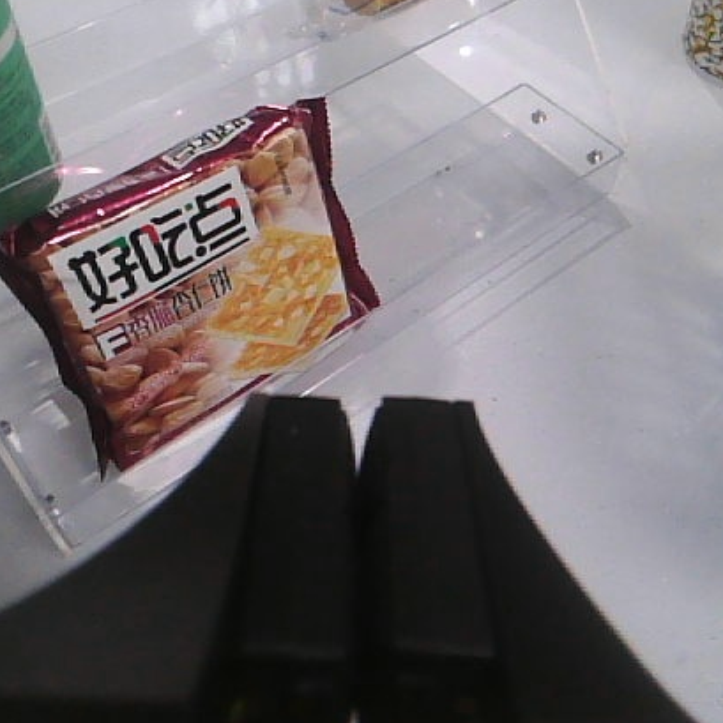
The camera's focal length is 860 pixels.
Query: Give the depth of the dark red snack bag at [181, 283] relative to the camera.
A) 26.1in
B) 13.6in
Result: B) 13.6in
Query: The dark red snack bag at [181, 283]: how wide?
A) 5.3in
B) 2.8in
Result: A) 5.3in
